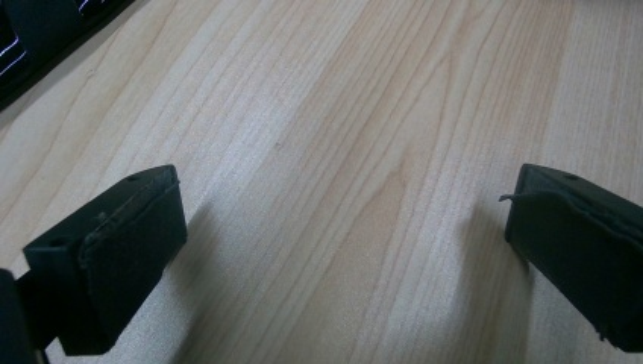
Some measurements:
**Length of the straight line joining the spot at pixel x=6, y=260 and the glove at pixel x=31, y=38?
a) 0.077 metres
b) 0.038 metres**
a

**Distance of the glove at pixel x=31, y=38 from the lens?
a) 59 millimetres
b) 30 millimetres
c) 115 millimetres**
c

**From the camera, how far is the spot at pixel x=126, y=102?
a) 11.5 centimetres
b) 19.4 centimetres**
a

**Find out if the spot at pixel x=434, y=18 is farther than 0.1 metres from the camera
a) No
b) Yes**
b

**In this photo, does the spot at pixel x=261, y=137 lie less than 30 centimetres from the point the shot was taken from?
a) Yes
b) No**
a

